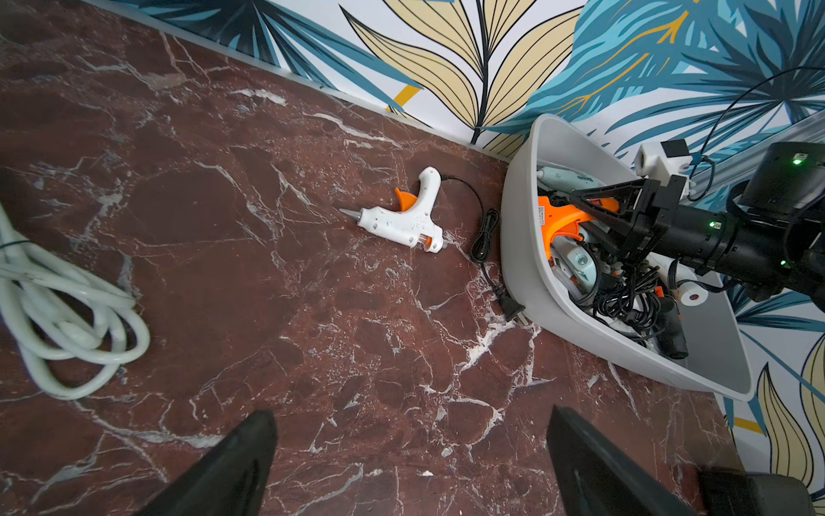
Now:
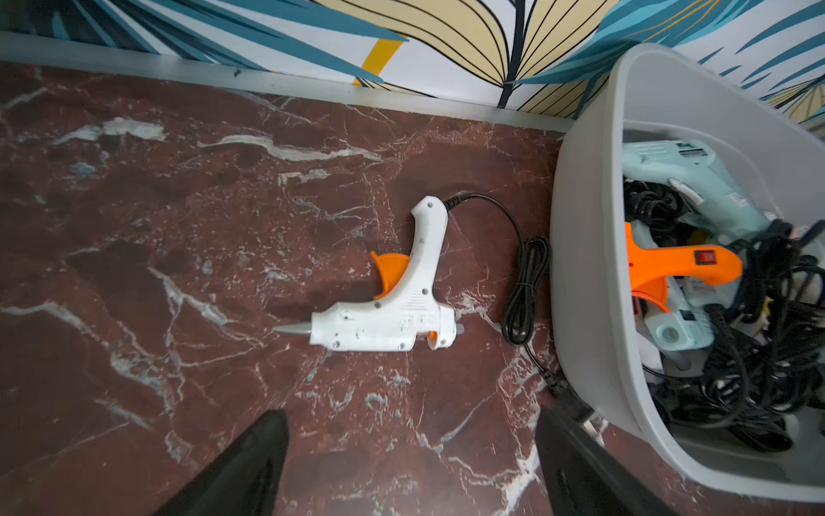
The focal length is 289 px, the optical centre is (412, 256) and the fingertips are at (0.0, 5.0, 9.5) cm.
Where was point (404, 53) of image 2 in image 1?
[419, 96]
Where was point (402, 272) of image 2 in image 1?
[412, 203]
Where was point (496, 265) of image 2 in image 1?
[467, 222]
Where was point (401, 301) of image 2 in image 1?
[412, 215]
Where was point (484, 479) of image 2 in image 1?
[456, 340]
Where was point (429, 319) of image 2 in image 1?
[428, 229]
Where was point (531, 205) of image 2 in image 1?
[489, 197]
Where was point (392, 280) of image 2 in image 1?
[406, 206]
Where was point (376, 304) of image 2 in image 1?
[398, 213]
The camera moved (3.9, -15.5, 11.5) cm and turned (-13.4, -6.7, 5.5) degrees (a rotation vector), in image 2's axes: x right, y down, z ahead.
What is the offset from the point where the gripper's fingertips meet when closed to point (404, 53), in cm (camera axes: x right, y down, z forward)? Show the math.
Match in image 1: (419, 96)
Lens distortion: small, but non-square pixels can throw off triangulation
Depth: about 25.1 cm
Right of the camera: about -0.7 cm
Down from the camera: about -16.5 cm
From the fingertips = (right, down, depth) - fingertips = (-0.7, -16.5, 25.1) - (0.0, 5.0, 9.5) = (-0.7, -21.5, 15.6) cm
Between the fingers? no
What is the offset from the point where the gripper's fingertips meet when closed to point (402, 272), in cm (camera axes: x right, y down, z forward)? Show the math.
Match in image 1: (412, 203)
Lens distortion: small
Without the rotation = (412, 203) rotated by (13.4, 6.7, -5.5) degrees = (438, 127)
Shift in y = 127 - 272 = -145 px
Pixels from centre = 127 - 256 = -129 px
Depth = (focal length * move down - pixels from centre * move ahead) / shift = (289 * (-15.5) - (-129) * 11.5) / (-145) = (-4479.5 - (-1483.5)) / (-145) = -2996 / (-145) = 20.7 cm
Right of the camera = (x - centre x) * depth / focal length = (402 - 412) * 20.7 / 289 = -0.7 cm
Down from the camera = (y - centre y) * depth / focal length = (272 - 256) * 20.7 / 289 = 1.1 cm
From the fingertips = (right, down, depth) - fingertips = (-0.7, 1.1, 20.7) - (0.0, 5.0, 9.5) = (-0.7, -3.9, 11.2) cm
Between the fingers? no
